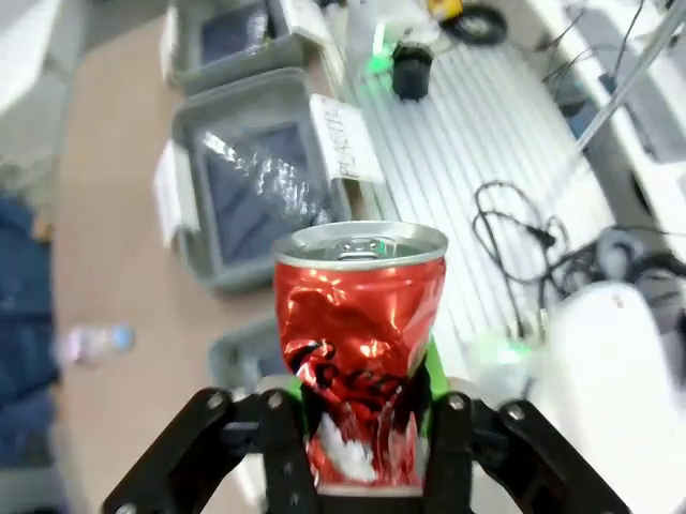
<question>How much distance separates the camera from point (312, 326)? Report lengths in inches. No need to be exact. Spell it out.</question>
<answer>five inches</answer>
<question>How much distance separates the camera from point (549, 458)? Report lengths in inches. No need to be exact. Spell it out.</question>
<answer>three inches</answer>
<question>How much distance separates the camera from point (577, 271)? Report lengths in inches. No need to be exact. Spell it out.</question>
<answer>twenty-two inches</answer>
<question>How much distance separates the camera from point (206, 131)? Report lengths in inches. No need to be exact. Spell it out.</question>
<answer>twenty-three inches</answer>
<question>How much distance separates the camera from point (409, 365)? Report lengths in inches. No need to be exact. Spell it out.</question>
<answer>five inches</answer>
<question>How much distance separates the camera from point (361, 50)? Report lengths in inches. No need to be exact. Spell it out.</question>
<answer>twenty-seven inches</answer>
